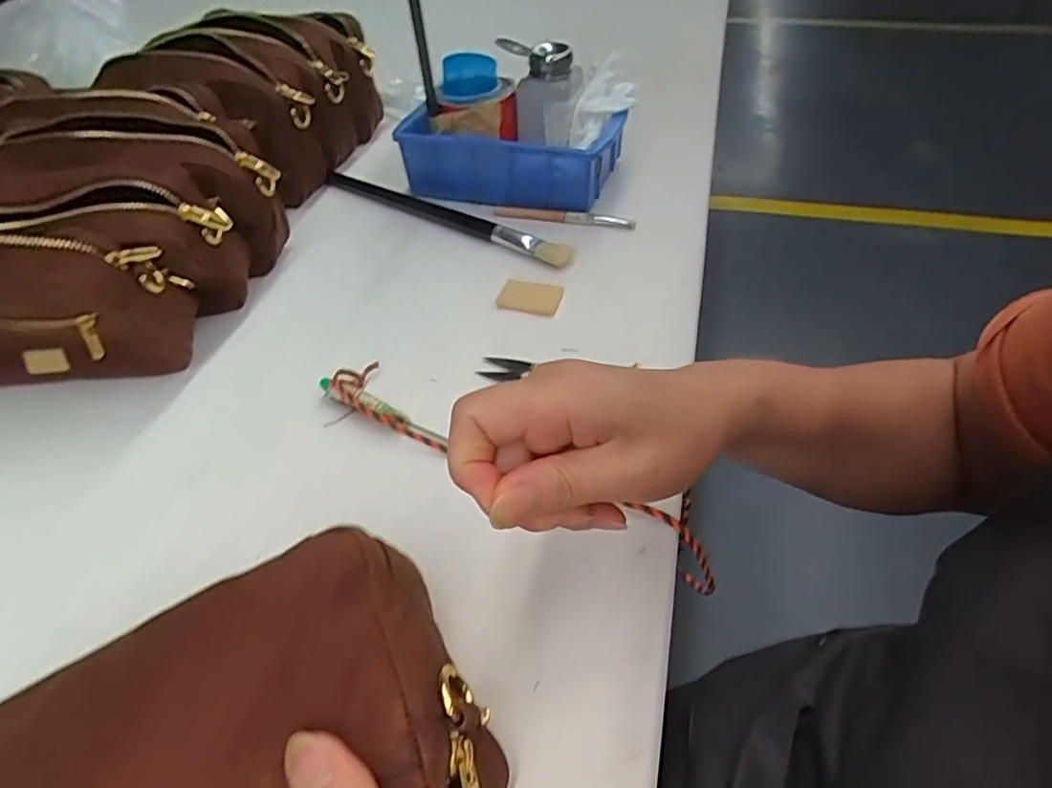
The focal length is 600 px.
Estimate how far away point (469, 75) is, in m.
0.568
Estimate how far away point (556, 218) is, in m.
0.525
